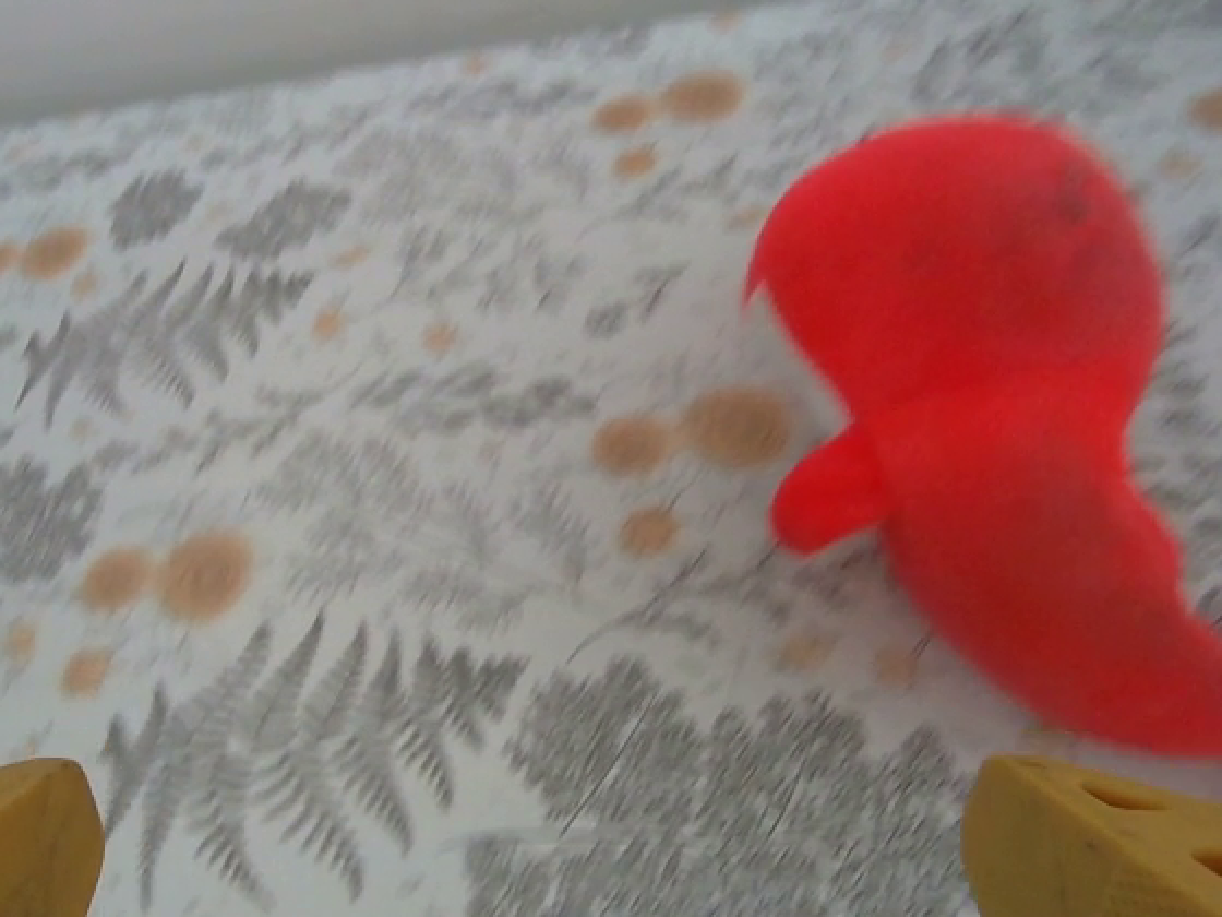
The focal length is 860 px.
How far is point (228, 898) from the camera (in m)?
0.28
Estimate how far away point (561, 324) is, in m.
0.37
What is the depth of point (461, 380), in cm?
36.8
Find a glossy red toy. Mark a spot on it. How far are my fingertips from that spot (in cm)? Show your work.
Where the fingertips would meet: at (531, 800), depth ≈ 9.4 cm
Glossy red toy: at (956, 269), depth ≈ 23.7 cm
Forward = object depth - fingertip depth = 23.7 - 9.4 = 14.3 cm
Right of the fingertips ≈ 11.9 cm
Down from the fingertips ≈ -9.4 cm
Distance = √(forward² + right² + down²) = √(14.3² + 11.9² + (-9.4)²) = 20.8 cm
